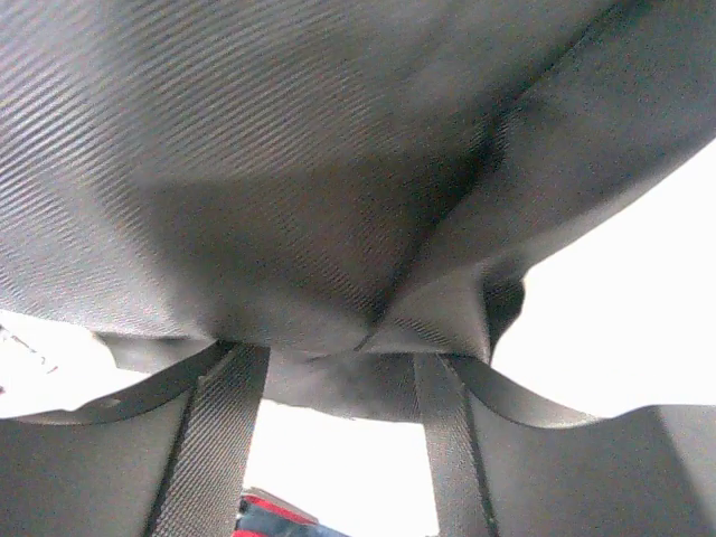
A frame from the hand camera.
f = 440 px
Please tell me whether the surface at 149,31 or the surface at 336,289 is farther from the camera. -> The surface at 336,289 is the farther one.
need distance the surface at 149,31 to the surface at 104,157 -> Close to 2.2 cm.
Distance from camera to the surface at 383,326 minus distance to the surface at 172,172: what is it? -> Estimated 3.3 cm.
Find the distance between the surface at 383,326 and the surface at 234,35. -> That's roughly 7.0 cm.
The surface at 234,35 is how far from the camera? -> About 6.5 cm.
Measure the surface at 687,141 to the surface at 172,172, straight line. -> Around 9.0 cm, point to point.
How far does the camera sit from the surface at 687,141? -> I'd estimate 7.6 cm.
